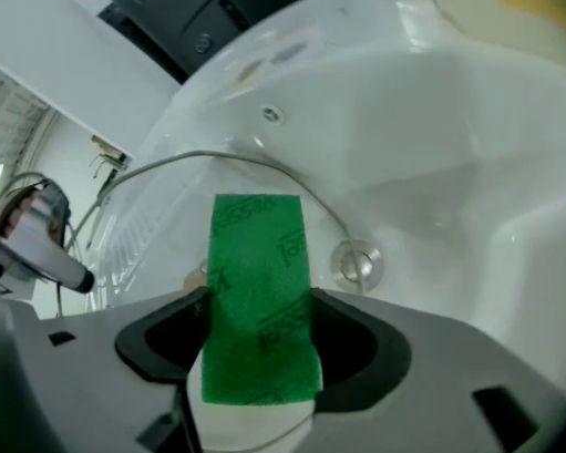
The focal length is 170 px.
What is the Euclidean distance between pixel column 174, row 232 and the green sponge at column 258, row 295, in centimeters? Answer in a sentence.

The straight-line distance between pixel column 174, row 232 and the green sponge at column 258, row 295 is 19.3cm.

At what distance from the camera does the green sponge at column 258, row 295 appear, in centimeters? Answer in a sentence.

Looking through the camera, the green sponge at column 258, row 295 is about 10.4cm away.

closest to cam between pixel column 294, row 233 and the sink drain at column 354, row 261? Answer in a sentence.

Measured from the camera, the closer of pixel column 294, row 233 and the sink drain at column 354, row 261 is pixel column 294, row 233.

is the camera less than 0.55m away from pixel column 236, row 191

yep

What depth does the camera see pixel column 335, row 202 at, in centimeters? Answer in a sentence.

Relative to the camera, pixel column 335, row 202 sits at a depth of 20.9cm.

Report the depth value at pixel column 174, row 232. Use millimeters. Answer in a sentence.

The distance between the lens and pixel column 174, row 232 is 222mm.

